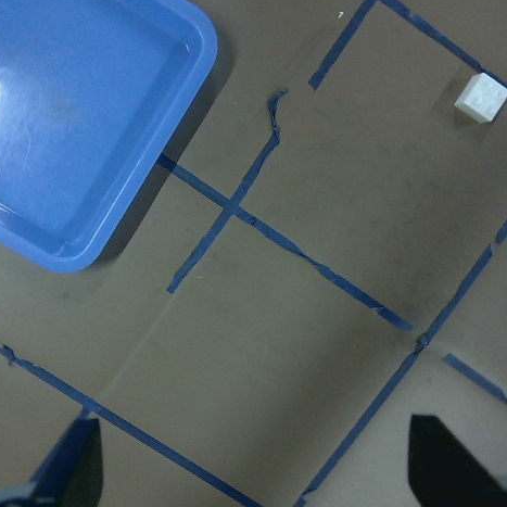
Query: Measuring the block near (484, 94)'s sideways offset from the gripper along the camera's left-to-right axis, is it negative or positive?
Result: positive
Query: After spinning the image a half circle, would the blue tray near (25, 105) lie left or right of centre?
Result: right
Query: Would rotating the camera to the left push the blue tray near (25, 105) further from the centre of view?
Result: no
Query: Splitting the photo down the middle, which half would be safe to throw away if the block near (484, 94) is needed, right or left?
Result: left
